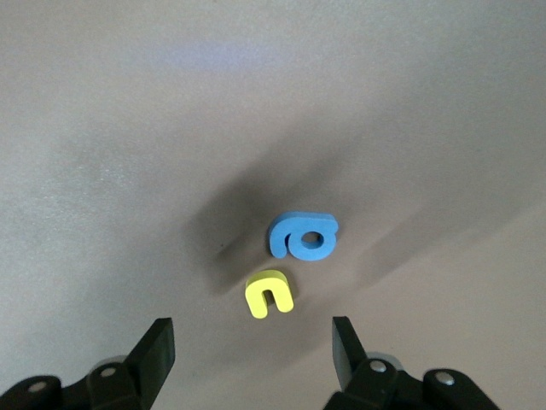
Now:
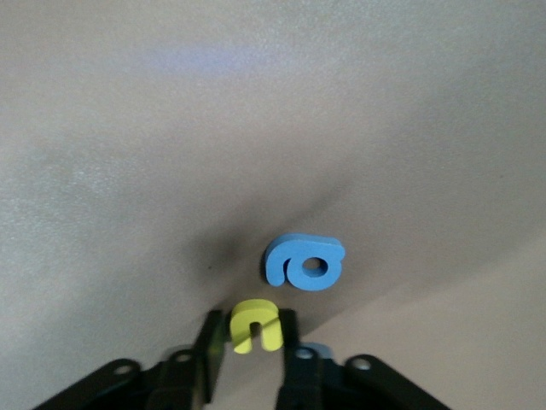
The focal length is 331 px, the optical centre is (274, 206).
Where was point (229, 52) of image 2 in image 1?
[224, 57]
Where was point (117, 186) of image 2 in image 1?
[137, 180]
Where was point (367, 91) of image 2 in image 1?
[349, 82]
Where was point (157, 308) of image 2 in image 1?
[179, 282]
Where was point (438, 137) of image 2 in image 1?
[416, 119]
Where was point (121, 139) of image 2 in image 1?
[138, 139]
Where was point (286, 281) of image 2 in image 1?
[288, 253]
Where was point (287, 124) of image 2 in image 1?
[280, 116]
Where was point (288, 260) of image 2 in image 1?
[289, 235]
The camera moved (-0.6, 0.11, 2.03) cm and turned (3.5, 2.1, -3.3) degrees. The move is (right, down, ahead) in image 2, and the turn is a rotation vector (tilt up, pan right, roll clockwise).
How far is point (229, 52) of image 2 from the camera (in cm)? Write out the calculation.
In image 1: (224, 57)
Lens distortion: small
Corrected for the turn = (224, 57) rotated by (-3.5, -2.1, 3.3) degrees = (221, 77)
Parallax in y = 77 - 52 = 25 px
Pixels from centre = 77 - 206 = -129 px
Depth = (focal length * move down - pixels from centre * move ahead) / parallax = (331 * 0.11 - (-129) * 2.03) / 25 = (36.41 - (-261.87)) / 25 = 298.28 / 25 = 11.9 cm
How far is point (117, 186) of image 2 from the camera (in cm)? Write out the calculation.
In image 1: (137, 180)
Lens distortion: small
Corrected for the turn = (137, 180) rotated by (-3.5, -2.1, 3.3) degrees = (124, 192)
Parallax in x = 124 - 117 = 7 px, too small to triangulate
Estimated depth ~ 13.4 cm
